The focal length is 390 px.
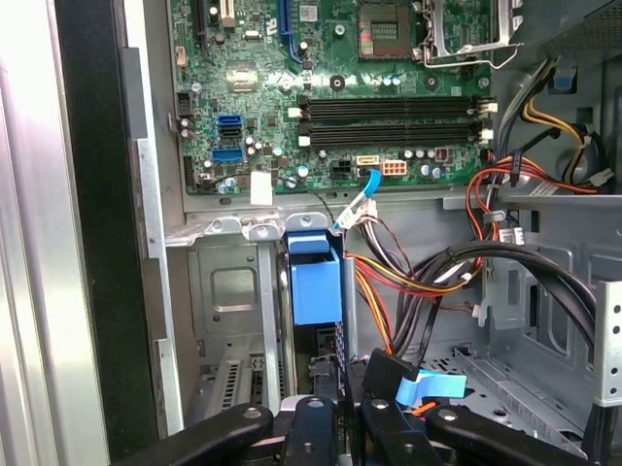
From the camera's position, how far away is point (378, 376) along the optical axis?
0.15 m

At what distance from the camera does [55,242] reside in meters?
0.30

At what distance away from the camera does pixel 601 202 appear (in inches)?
8.16

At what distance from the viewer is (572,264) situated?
0.774 ft

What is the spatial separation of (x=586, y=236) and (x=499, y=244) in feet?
0.16

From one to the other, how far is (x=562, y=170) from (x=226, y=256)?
0.30 metres

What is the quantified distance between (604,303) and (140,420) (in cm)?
20.7

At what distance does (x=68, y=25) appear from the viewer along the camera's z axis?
0.13 meters

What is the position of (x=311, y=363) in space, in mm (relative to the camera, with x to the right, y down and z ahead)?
(0, 57, 173)

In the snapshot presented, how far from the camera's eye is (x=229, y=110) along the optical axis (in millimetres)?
289

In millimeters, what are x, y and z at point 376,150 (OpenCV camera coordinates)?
(51, -68, 301)

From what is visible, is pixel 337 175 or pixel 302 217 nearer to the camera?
pixel 302 217

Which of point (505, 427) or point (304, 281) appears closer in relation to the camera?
point (505, 427)

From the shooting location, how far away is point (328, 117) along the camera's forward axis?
0.956 feet

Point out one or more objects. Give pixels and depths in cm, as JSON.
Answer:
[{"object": "green board", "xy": [330, 86], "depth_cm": 29.4}]

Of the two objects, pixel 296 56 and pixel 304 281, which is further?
pixel 296 56

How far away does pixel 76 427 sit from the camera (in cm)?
31.7

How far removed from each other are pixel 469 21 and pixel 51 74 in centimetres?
32.3
